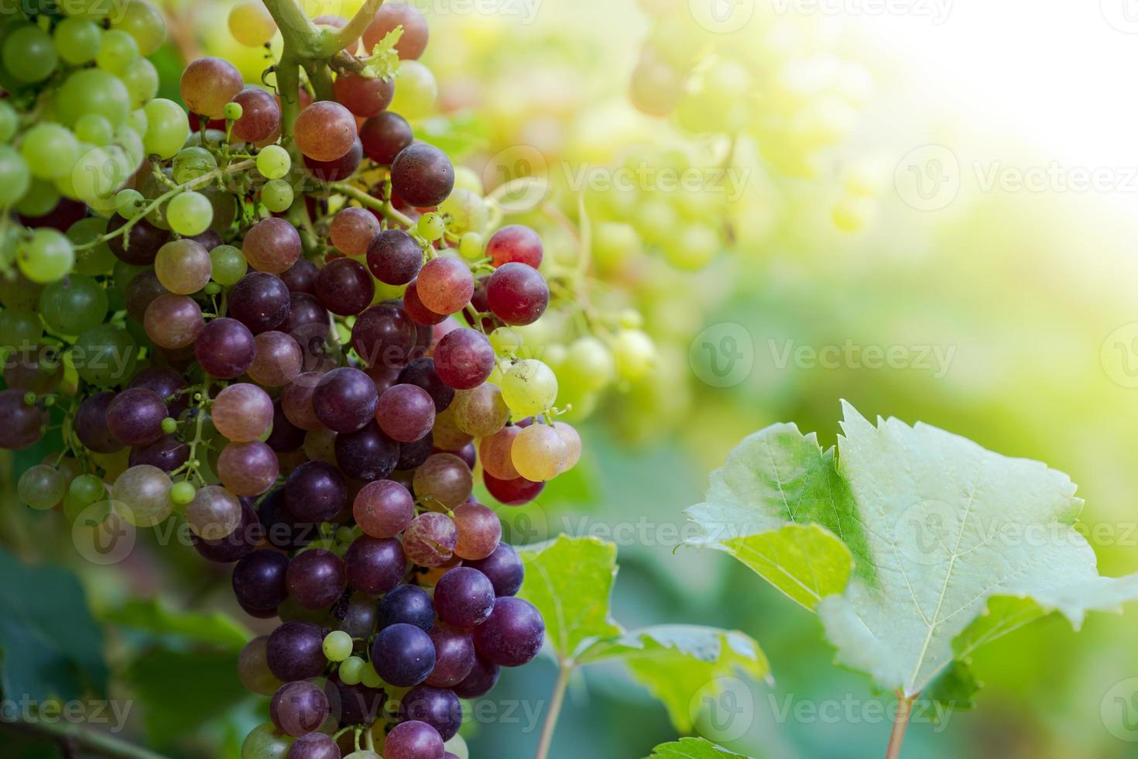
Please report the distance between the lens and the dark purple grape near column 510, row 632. The dark purple grape near column 510, row 632 sits about 29.8 cm away.
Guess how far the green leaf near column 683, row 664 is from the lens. 37.9 cm, roughly.
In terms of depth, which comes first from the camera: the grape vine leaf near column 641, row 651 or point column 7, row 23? Pretty sure it's point column 7, row 23.
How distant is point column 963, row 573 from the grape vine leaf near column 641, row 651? They're about 9.4 cm apart.
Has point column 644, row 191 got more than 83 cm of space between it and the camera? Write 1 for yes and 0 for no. 0
